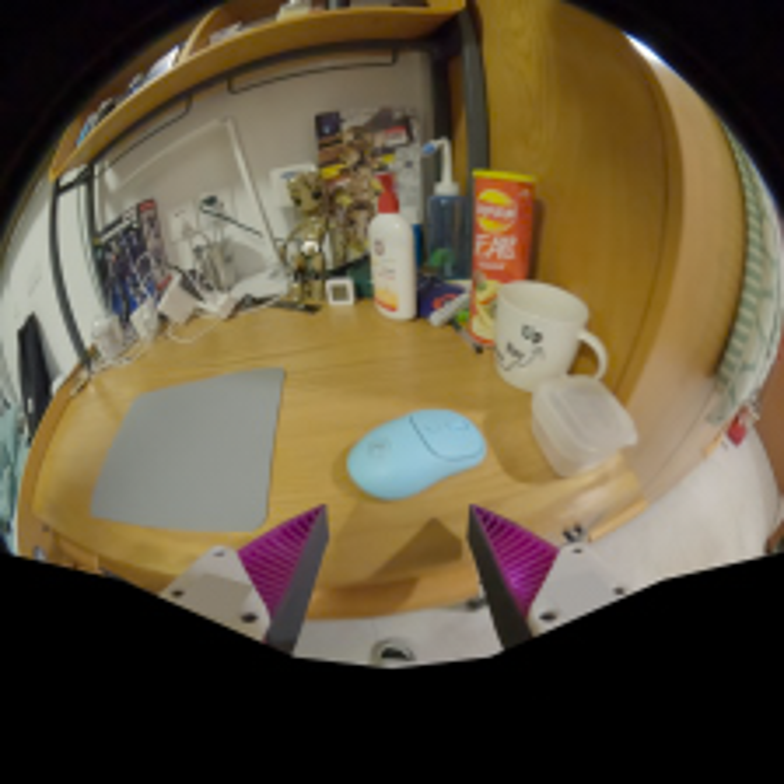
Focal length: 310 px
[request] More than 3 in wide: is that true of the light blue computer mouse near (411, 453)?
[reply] No
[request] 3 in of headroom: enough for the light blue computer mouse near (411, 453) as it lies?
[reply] Yes
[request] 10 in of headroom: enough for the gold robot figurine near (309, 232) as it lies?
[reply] Yes
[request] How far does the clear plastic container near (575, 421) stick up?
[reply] 1.8 in
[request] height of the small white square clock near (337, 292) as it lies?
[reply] 1.6 in
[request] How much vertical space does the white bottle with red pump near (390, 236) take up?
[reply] 6.3 in
